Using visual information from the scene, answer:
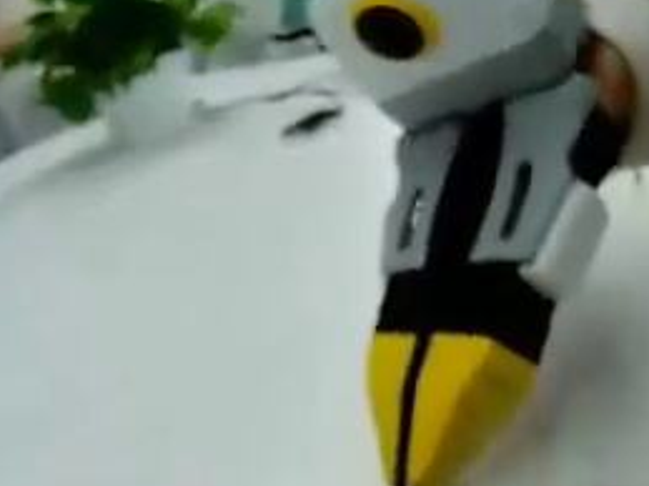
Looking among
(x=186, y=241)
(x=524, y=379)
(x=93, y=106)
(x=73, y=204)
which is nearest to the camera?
(x=524, y=379)

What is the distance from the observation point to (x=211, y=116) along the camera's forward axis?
0.89 meters

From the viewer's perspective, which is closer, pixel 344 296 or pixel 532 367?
pixel 532 367

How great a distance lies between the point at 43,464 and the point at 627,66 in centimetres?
28.3

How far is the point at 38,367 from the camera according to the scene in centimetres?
25.7

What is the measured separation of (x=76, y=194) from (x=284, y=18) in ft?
5.33

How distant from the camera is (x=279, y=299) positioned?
280 mm

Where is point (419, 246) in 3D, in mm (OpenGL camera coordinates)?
(31, -1, -172)

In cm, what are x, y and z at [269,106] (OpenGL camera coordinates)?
(-9.4, 22.8, -86.7)

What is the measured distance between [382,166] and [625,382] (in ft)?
1.05

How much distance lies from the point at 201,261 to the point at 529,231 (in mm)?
249

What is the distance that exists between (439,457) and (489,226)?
67 mm

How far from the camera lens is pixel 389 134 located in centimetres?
57.4

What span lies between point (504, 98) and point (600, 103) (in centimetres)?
3.4

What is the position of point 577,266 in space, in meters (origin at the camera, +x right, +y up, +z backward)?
(0.067, -0.005, -0.131)

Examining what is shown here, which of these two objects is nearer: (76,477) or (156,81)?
(76,477)

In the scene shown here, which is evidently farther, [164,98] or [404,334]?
[164,98]

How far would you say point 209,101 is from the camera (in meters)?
1.03

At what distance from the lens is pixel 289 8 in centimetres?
196.0

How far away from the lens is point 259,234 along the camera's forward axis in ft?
1.21

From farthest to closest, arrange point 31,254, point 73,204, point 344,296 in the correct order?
1. point 73,204
2. point 31,254
3. point 344,296

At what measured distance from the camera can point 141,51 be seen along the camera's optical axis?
26.51 inches

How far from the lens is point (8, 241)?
0.48 metres
